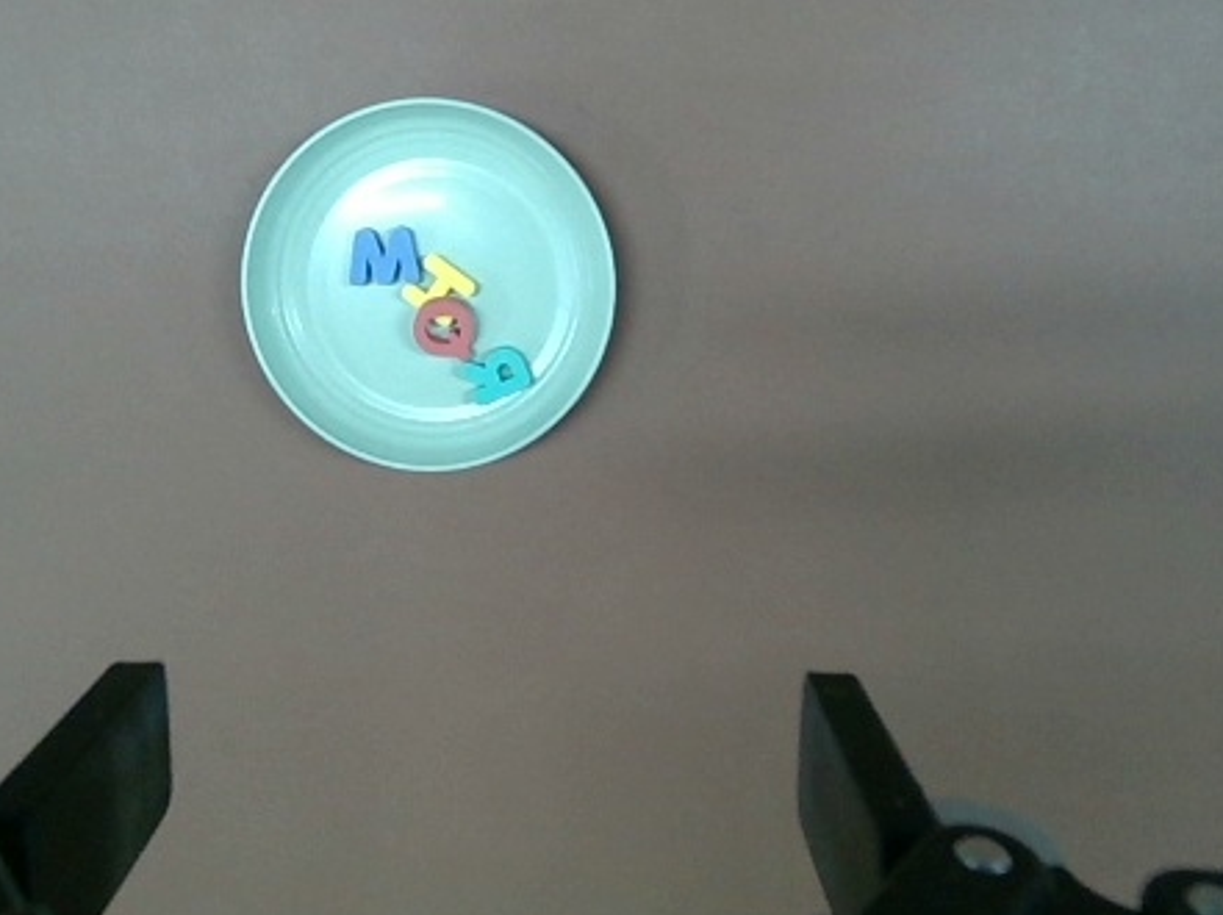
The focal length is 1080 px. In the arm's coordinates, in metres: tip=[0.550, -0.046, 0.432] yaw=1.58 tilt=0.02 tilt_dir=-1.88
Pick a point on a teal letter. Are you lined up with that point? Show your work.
Teal letter: at (503, 370)
Spot straight below the gripper: (549, 368)
Error right in the image ≈ -0.025 m
Error up in the image ≈ -0.001 m
Image right, in the arm's axes = (cos(yaw), sin(yaw)) = (cos(1.58), sin(1.58)) = (-0.009, 1.000)
Image up, in the arm's axes = (-sin(yaw), cos(yaw)) = (-1.000, -0.009)
Move = error right × image right + error up × image up = -0.025 × (-0.009, 1.000) + (-0.001) × (-1.000, -0.009) = (0.001, -0.025) m
New position = tip + move = (0.550, -0.046) + (0.001, -0.025) = (0.551, -0.071) m
Distance to move = √(0.001² + (-0.025)²) = 0.025 m
Lined up (within 0.02 m)? 0.025 ≥ 0.02, so no
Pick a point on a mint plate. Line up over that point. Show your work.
Mint plate: at (325, 395)
Spot straight below the gripper: (549, 368)
Error right in the image ≈ -0.123 m
Error up in the image ≈ -0.013 m
Image right, in the arm's axes = (cos(yaw), sin(yaw)) = (cos(1.58), sin(1.58)) = (-0.009, 1.000)
Image up, in the arm's axes = (-sin(yaw), cos(yaw)) = (-1.000, -0.009)
Move = error right × image right + error up × image up = -0.123 × (-0.009, 1.000) + (-0.013) × (-1.000, -0.009) = (0.014, -0.123) m
New position = tip + move = (0.550, -0.046) + (0.014, -0.123) = (0.564, -0.169) m
Distance to move = √(0.014² + (-0.123)²) = 0.124 m
Lined up already (within 0.02 m)? 0.124 ≥ 0.02, so no
